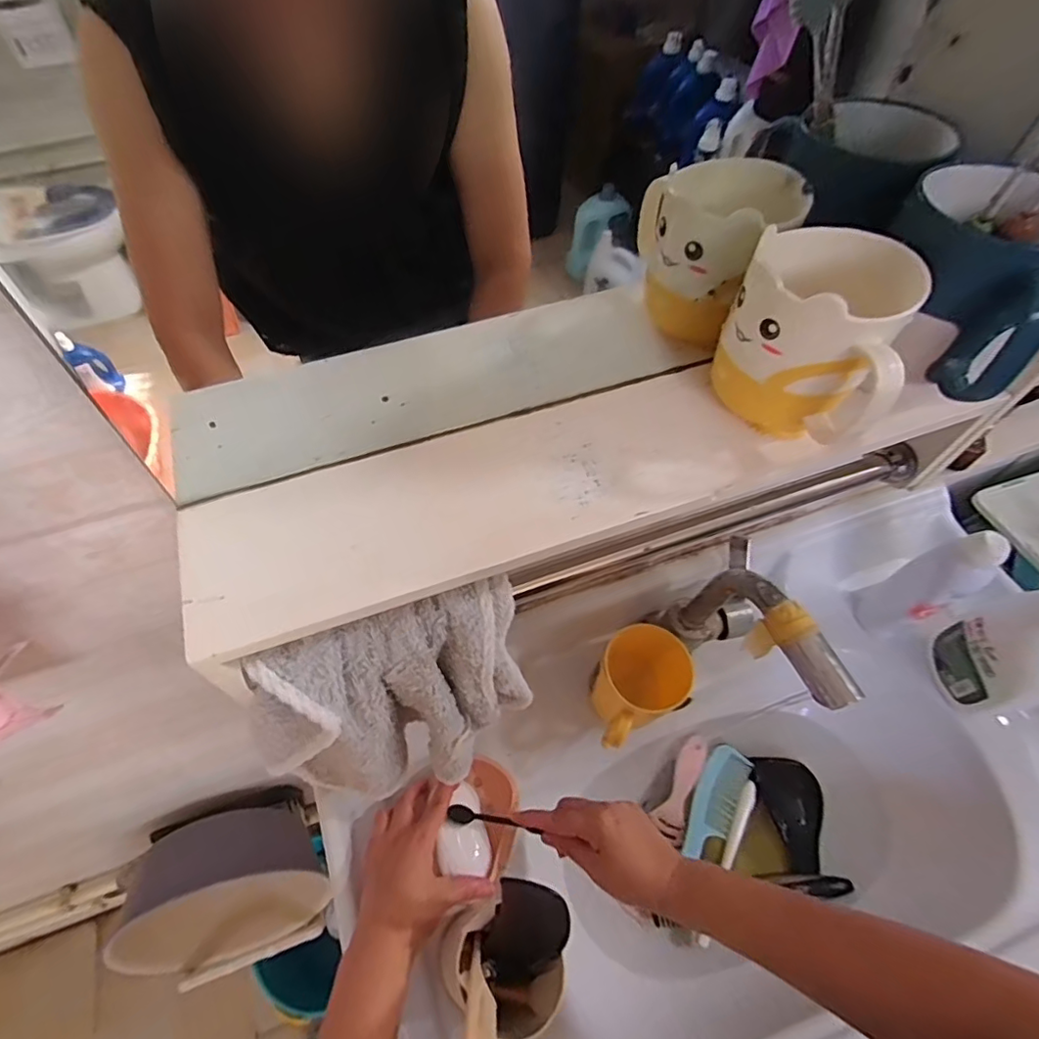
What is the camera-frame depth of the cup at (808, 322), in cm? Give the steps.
Opposite edges: (849, 228), (788, 439)
True span parallel to the image plane: about 11.9 cm
Apparent span = sqrt((849 - 788)^2 + (439 - 228)^2) = 220 px
Focal length: about 550 px
Distance = focal length * true span / apparent span = 550 * 11.9 / 220 = 29.8 cm
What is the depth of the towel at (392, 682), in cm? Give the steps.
Opposite edges: (259, 746), (518, 667)
True span parallel to the image plane: about 19.4 cm
Apparent span = sqrt((518 - 259)^2 + (746 - 667)^2) = 271 px
Distance = focal length * true span / apparent span = 550 * 19.4 / 271 = 39.4 cm
